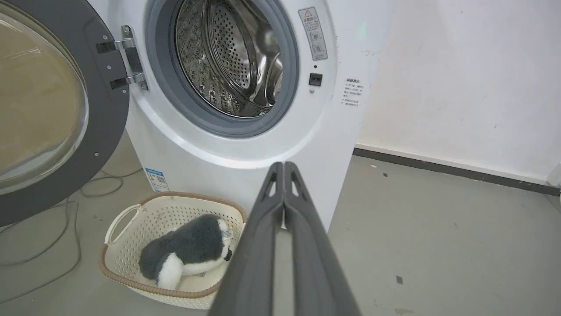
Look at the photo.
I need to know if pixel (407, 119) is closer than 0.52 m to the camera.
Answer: no
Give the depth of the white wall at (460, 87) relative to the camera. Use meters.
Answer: Estimated at 0.731 m.
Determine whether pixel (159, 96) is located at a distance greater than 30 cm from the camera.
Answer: yes
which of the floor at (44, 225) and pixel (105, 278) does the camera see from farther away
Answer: The floor at (44, 225), by depth.
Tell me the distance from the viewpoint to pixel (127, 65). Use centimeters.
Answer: It's roughly 46.1 cm from the lens.
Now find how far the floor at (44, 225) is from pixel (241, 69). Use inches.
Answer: The distance is about 33.2 in.
